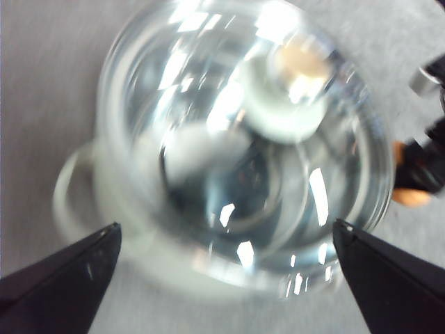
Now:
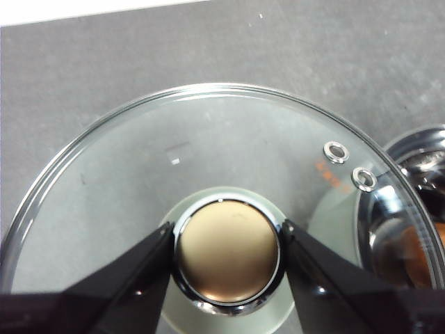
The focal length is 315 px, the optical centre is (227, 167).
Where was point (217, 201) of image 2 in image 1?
moved
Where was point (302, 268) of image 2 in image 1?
on the gripper
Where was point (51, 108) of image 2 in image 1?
out of view
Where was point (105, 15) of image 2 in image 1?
out of view
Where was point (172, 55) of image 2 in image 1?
out of view
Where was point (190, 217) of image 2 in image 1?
moved
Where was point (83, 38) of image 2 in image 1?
out of view
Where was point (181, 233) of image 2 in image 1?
moved
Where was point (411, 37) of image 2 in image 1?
out of view
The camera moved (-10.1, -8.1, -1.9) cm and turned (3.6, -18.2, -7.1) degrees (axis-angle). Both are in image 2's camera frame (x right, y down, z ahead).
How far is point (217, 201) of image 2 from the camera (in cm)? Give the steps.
Match in image 1: it moved, so can't triangulate
Depth ≈ 11.8 cm
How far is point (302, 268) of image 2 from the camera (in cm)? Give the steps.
Match in image 1: it moves with the camera, so can't triangulate
Depth ≈ 10.0 cm
